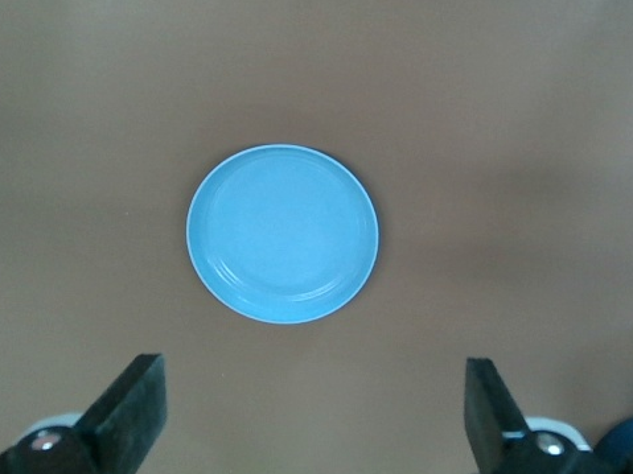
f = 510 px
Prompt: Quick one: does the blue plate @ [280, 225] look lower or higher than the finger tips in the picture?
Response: Higher.

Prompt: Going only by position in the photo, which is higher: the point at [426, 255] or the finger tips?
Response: The point at [426, 255].

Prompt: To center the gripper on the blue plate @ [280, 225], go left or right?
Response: Left.

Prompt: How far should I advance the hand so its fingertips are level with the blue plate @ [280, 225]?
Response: About 15.1in.

